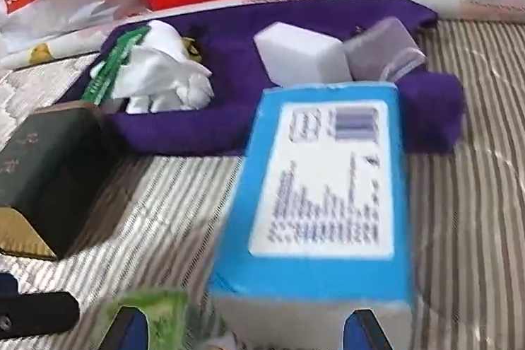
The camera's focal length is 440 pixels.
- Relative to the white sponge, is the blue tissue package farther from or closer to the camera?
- closer
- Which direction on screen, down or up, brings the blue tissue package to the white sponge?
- up
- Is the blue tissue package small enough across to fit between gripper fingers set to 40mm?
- no
